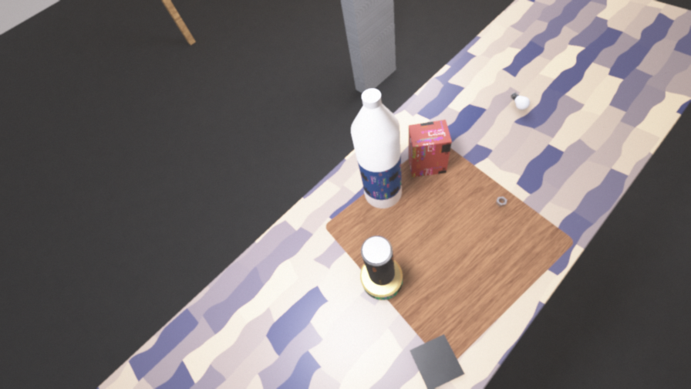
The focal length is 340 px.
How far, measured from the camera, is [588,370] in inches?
49.34

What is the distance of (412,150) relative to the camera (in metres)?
0.734

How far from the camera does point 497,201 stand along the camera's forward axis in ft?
2.446

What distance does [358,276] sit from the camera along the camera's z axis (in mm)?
723

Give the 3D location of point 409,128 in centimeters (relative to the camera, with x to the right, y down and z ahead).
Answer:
(13.9, -14.4, 74.4)

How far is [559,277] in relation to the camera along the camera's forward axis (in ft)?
2.167

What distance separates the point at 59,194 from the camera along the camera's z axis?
210.1cm

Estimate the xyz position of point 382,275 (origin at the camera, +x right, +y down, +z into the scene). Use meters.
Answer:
(0.065, 0.143, 0.605)

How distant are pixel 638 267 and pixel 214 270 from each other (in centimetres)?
187.0

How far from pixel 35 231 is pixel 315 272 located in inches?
84.14

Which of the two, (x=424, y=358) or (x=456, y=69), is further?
(x=456, y=69)

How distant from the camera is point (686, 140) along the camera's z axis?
1.635 m

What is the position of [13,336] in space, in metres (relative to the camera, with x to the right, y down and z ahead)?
(-1.636, 0.697, 1.681)

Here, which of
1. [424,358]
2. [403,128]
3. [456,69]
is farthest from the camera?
[456,69]

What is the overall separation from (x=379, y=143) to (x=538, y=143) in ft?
1.509

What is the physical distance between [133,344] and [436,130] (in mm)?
1656

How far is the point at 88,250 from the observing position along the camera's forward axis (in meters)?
1.863

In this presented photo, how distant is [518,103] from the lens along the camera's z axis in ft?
2.794

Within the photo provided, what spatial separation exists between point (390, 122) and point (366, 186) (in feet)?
0.610

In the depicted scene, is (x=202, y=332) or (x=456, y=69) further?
(x=456, y=69)

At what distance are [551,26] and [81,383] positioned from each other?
228.0 cm

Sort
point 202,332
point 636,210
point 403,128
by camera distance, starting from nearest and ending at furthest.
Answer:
point 202,332 < point 403,128 < point 636,210

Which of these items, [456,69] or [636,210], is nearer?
[456,69]
